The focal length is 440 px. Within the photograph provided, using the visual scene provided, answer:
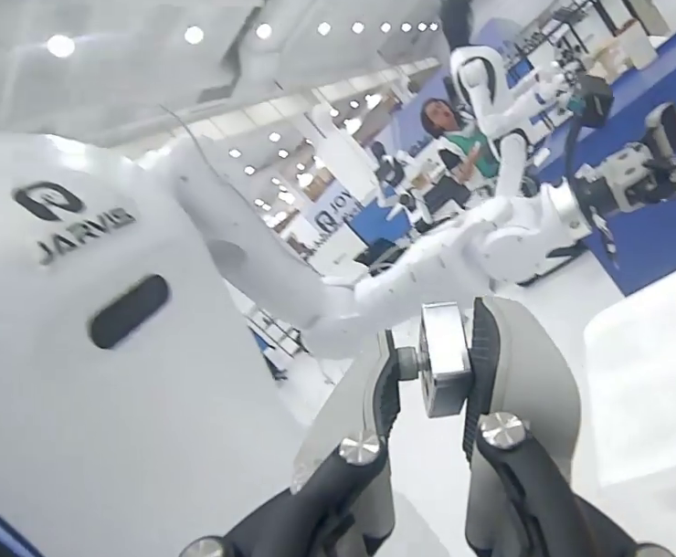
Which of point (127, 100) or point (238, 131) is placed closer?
point (127, 100)

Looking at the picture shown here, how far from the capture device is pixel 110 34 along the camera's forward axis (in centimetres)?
421.9

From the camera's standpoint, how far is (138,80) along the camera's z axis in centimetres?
486.9

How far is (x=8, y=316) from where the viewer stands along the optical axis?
0.824ft

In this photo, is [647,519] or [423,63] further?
[423,63]

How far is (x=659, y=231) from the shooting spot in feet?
4.29

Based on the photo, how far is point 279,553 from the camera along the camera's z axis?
0.07m

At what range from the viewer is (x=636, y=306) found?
23.67 inches

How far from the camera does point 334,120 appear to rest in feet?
19.95

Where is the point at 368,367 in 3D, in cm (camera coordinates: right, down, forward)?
(0.9, 2.3, 11.3)

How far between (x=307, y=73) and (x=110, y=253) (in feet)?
21.95

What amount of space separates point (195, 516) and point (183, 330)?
0.14 meters

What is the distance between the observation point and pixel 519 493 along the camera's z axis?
0.230 feet

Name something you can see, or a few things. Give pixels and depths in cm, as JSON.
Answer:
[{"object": "small metal disc", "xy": [444, 362], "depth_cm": 11.4}]

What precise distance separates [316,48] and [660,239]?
5854mm

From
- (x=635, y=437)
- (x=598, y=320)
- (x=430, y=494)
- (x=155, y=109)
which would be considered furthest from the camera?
(x=155, y=109)

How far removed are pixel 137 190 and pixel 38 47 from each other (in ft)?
14.48

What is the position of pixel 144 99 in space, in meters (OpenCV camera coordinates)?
(-1.989, -1.884, 5.170)
